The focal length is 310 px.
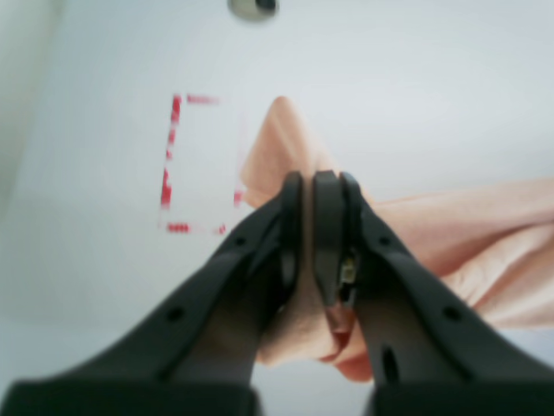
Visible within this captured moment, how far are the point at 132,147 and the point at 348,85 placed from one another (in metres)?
0.27

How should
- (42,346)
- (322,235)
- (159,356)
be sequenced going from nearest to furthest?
(159,356) < (322,235) < (42,346)

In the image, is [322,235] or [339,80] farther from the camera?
[339,80]

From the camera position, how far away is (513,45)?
1.394 feet

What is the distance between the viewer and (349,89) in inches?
15.71

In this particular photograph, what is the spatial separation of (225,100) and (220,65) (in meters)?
0.06

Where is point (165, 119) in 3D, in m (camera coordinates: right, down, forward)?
(-0.129, -0.104, 0.390)

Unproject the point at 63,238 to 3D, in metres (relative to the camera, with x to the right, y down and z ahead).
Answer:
(-0.212, 0.031, 0.343)

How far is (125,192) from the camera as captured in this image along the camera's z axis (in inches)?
14.12

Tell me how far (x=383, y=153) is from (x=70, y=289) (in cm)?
35.7

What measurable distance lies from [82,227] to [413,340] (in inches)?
14.26

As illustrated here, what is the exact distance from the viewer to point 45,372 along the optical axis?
0.986 feet

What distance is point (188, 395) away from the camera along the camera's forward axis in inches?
1.63

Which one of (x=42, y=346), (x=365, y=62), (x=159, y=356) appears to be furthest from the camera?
(x=365, y=62)

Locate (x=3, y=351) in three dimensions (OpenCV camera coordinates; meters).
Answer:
(-0.243, 0.128, 0.309)

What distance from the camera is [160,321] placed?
0.07m

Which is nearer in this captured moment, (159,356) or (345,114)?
(159,356)

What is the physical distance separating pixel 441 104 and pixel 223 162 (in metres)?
0.29

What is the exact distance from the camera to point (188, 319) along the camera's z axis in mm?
64

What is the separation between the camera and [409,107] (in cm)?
38.8

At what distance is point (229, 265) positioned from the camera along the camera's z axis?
0.08 m

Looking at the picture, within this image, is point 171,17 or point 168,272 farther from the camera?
point 171,17

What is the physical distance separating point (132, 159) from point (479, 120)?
1.403 feet
